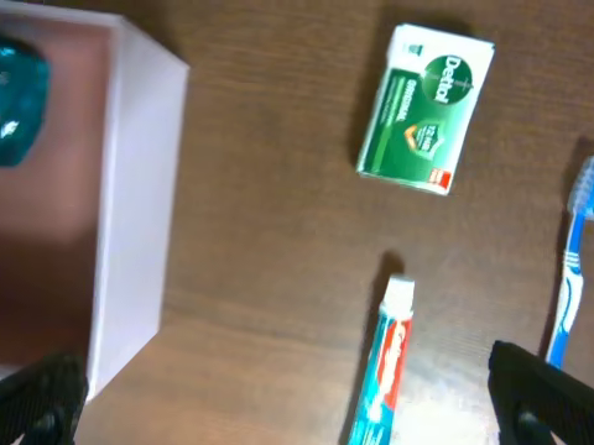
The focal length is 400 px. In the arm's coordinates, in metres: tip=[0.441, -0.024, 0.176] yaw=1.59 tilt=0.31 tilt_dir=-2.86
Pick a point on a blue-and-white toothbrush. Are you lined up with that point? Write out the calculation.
Blue-and-white toothbrush: pixel (573, 265)
Spot straight below the gripper: (301, 238)
Offset right in the picture ≈ 0.173 m
Offset up in the picture ≈ -0.011 m
Picture right, in the arm's axes = (cos(yaw), sin(yaw)) = (cos(1.59), sin(1.59)) = (-0.019, 1.000)
Picture up, in the arm's axes = (-sin(yaw), cos(yaw)) = (-1.000, -0.019)
Move = offset right × picture right + offset up × picture up = 0.173 × (-0.019, 1.000) + (-0.011) × (-1.000, -0.019) = (0.008, 0.173) m
Goal = tip + move = (0.441, -0.024) + (0.008, 0.173) = (0.449, 0.149) m
Distance to move = √(0.008² + 0.173²) = 0.173 m
Lined up (within 0.02 m)? 0.173 ≥ 0.02, so no
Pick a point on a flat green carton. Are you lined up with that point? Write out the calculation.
Flat green carton: pixel (426, 109)
Spot straight below the gripper: (301, 238)
Offset right in the picture ≈ 0.072 m
Offset up in the picture ≈ 0.082 m
Picture right, in the arm's axes = (cos(yaw), sin(yaw)) = (cos(1.59), sin(1.59)) = (-0.019, 1.000)
Picture up, in the arm's axes = (-sin(yaw), cos(yaw)) = (-1.000, -0.019)
Move = offset right × picture right + offset up × picture up = 0.072 × (-0.019, 1.000) + 0.082 × (-1.000, -0.019) = (-0.083, 0.070) m
Goal = tip + move = (0.441, -0.024) + (-0.083, 0.070) = (0.358, 0.046) m
Distance to move = √((-0.083)² + 0.070²) = 0.109 m
Lined up (within 0.02 m)? 0.109 ≥ 0.02, so no
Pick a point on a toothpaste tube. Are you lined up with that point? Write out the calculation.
Toothpaste tube: pixel (386, 364)
Spot straight below the gripper: (301, 238)
Offset right in the picture ≈ 0.057 m
Offset up in the picture ≈ -0.080 m
Picture right, in the arm's axes = (cos(yaw), sin(yaw)) = (cos(1.59), sin(1.59)) = (-0.019, 1.000)
Picture up, in the arm's axes = (-sin(yaw), cos(yaw)) = (-1.000, -0.019)
Move = offset right × picture right + offset up × picture up = 0.057 × (-0.019, 1.000) + (-0.080) × (-1.000, -0.019) = (0.079, 0.059) m
Goal = tip + move = (0.441, -0.024) + (0.079, 0.059) = (0.520, 0.035) m
Distance to move = √(0.079² + 0.059²) = 0.099 m
Lined up (within 0.02 m)? 0.099 ≥ 0.02, so no
